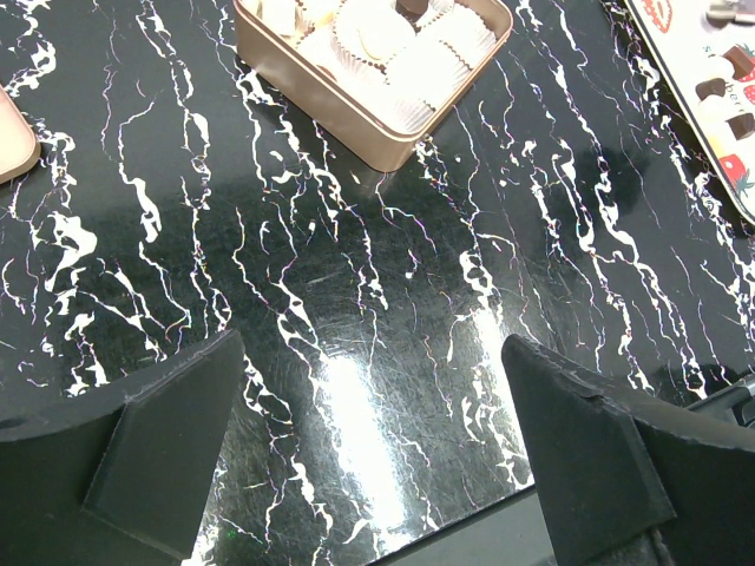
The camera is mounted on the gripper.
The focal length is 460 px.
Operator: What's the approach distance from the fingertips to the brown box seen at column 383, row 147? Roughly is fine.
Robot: Approx. 24 cm.
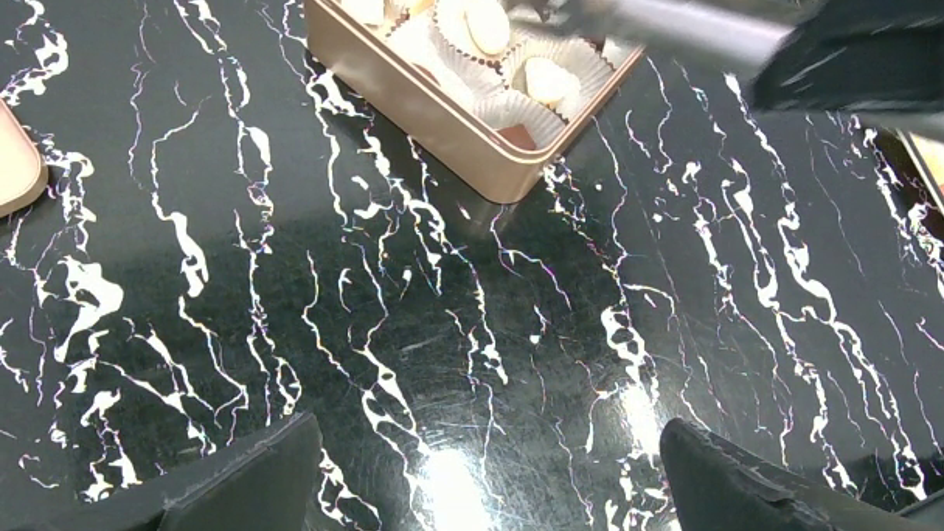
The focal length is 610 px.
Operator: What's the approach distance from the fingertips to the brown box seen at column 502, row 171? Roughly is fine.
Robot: Approx. 25 cm.
